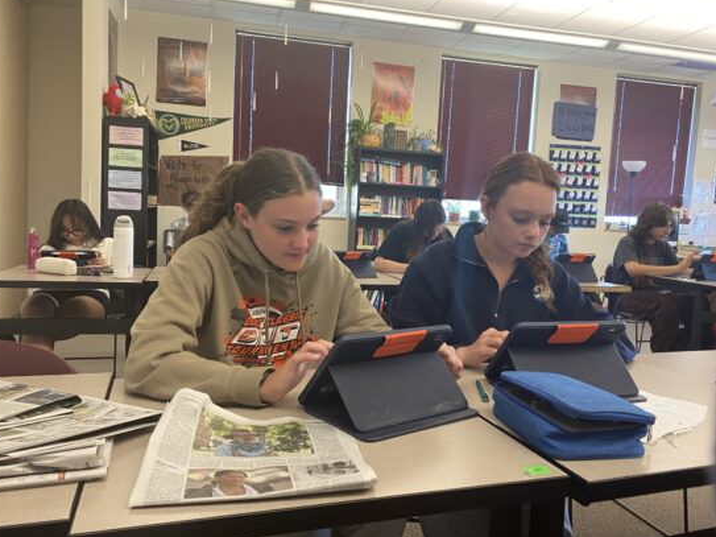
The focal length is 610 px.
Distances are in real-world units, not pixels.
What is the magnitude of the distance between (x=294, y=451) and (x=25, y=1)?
586cm

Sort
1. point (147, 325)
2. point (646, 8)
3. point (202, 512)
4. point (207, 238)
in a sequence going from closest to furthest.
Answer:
point (202, 512) < point (147, 325) < point (207, 238) < point (646, 8)

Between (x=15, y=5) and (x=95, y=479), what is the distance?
18.0 feet

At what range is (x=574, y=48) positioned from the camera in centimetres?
649

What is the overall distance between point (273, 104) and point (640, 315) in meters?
4.11

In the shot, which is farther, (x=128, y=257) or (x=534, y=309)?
(x=128, y=257)

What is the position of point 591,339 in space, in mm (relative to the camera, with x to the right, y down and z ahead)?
(495, 151, 1297)

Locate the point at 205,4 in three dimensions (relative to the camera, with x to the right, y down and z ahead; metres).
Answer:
(-1.43, -2.46, 5.68)

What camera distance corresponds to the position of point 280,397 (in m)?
1.11

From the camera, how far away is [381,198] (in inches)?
256

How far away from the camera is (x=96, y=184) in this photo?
4.71 m

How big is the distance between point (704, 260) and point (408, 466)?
3.95 m

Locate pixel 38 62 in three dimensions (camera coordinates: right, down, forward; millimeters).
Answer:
(-2901, -1870, 5525)

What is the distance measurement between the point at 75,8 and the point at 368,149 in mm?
2997

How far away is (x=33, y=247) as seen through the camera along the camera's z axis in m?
3.11

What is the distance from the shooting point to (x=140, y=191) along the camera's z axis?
4.78m

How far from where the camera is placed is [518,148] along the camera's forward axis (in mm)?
7189

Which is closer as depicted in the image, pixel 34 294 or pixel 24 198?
pixel 34 294

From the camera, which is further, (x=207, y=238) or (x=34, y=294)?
(x=34, y=294)

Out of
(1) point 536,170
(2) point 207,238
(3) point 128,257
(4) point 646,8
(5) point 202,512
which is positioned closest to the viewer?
(5) point 202,512

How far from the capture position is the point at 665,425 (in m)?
1.11

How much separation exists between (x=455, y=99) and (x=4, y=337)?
540cm

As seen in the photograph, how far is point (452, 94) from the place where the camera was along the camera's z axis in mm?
6867
